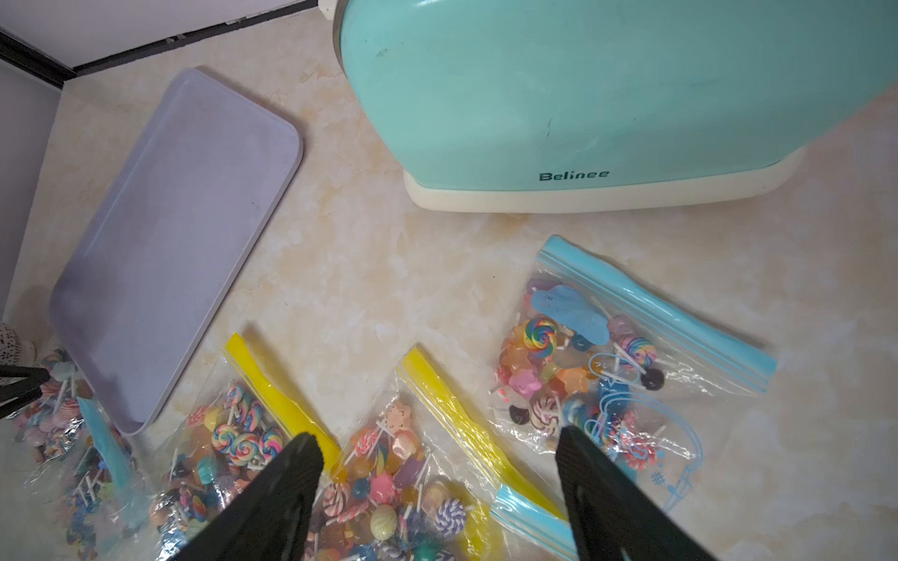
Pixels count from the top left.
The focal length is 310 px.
sideways alignment to the mint toaster at (583, 87): Right 0.063 meters
the mint toaster at (583, 87) distance from lens: 0.141 meters
in-hand camera vertical offset from the gripper axis to the mint toaster at (583, 87): Up 0.094 meters
